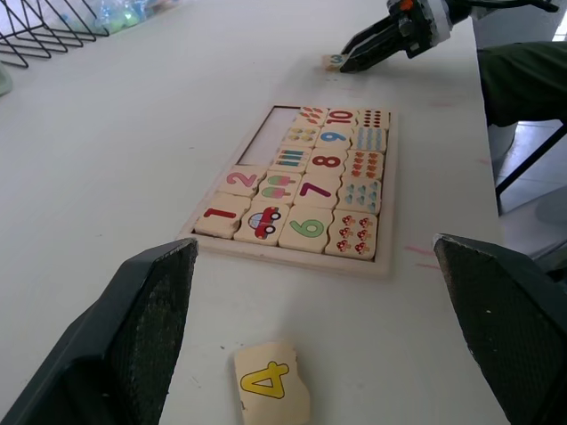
The surface at column 128, row 339 and the surface at column 273, row 368 differ in depth, and the closer of them is the surface at column 128, row 339.
The photo places the surface at column 142, row 309 at a depth of 6 cm.
The segment joining the surface at column 128, row 339 and the surface at column 265, row 355 has a length of 11 cm.
In this image, the depth of the surface at column 307, row 295 is roughly 19 cm.
From where the picture was taken, the surface at column 385, row 295 is about 18 cm away.
